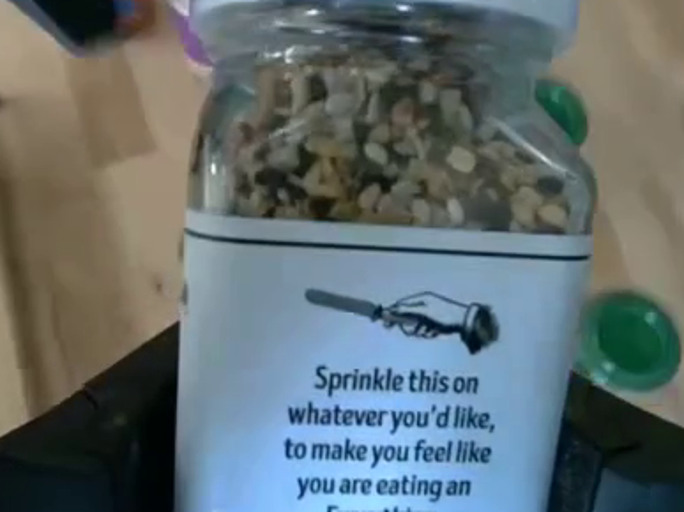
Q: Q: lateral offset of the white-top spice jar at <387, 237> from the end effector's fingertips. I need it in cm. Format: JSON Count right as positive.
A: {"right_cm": 0.3}
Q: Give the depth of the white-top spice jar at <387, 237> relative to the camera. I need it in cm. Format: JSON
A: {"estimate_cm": 5.6}
